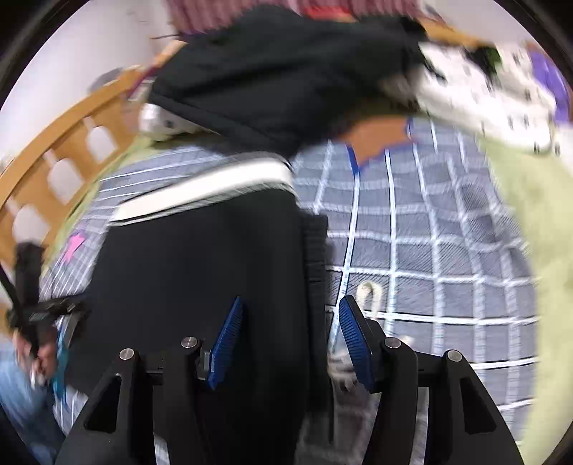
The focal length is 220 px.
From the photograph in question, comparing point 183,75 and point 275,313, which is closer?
point 275,313

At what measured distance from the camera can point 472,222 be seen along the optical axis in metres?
0.165

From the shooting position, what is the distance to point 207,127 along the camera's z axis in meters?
0.314

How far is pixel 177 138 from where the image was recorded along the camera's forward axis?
20.84 inches

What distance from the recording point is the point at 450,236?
173 mm

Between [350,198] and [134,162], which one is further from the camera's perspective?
[134,162]

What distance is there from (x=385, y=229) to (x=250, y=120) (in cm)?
23.6

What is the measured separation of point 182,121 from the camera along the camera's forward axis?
0.440 m

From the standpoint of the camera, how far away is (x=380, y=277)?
17.4 centimetres

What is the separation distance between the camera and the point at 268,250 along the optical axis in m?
0.130

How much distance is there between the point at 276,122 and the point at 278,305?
25.3 cm

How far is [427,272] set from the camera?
0.163 metres

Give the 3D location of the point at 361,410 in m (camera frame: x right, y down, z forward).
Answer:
(0.048, 0.114, 0.113)

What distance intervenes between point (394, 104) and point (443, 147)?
0.227 metres

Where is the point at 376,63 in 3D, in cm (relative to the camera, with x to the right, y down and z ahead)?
(13.1, -27.3, 23.2)

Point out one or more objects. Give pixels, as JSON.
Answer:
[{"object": "wooden bed rail", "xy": [53, 153]}, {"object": "pants", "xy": [196, 268]}, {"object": "pale green blanket", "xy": [534, 250]}]

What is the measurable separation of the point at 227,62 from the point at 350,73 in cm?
20.6

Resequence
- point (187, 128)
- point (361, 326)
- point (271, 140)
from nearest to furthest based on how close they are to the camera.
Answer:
point (361, 326) < point (271, 140) < point (187, 128)
